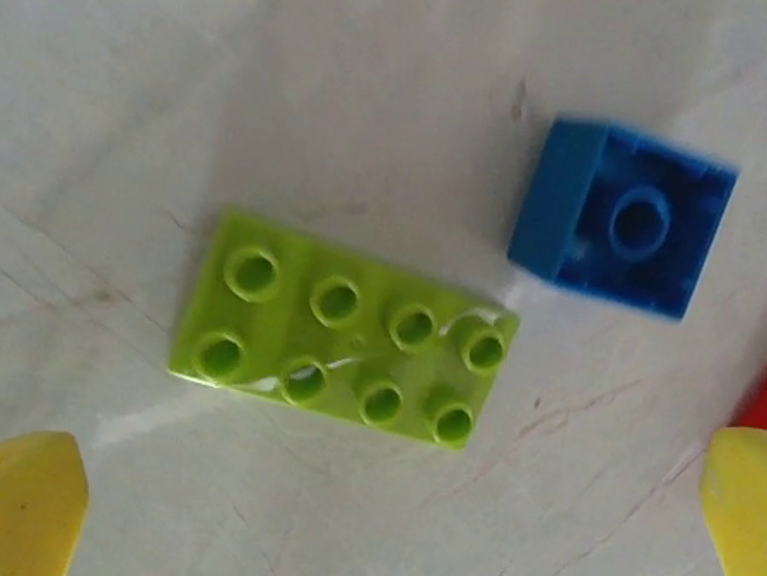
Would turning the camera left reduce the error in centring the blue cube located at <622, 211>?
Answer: no
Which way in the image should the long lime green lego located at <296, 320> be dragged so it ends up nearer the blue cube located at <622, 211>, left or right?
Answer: right
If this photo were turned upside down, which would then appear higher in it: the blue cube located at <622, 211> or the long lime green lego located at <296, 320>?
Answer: the long lime green lego
